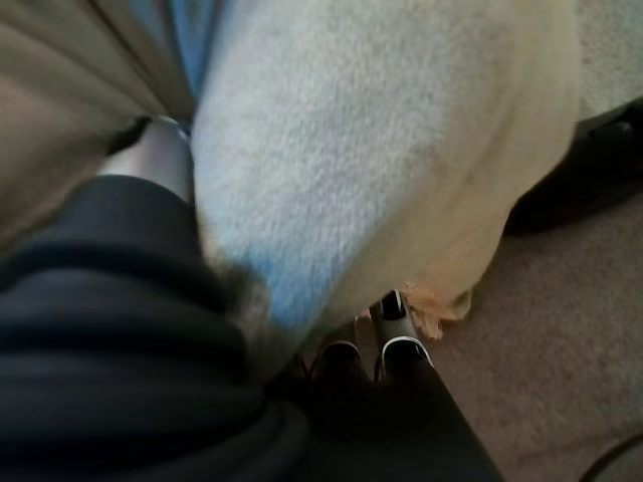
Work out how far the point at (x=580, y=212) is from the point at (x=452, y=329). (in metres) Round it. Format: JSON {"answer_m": 0.16}
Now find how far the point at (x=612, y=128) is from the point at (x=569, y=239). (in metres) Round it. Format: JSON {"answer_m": 0.10}
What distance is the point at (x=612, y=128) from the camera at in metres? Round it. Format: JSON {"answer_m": 0.26}
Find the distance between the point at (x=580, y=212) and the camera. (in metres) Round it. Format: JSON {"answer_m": 0.29}
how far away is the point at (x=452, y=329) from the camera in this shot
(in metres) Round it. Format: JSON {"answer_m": 0.31}
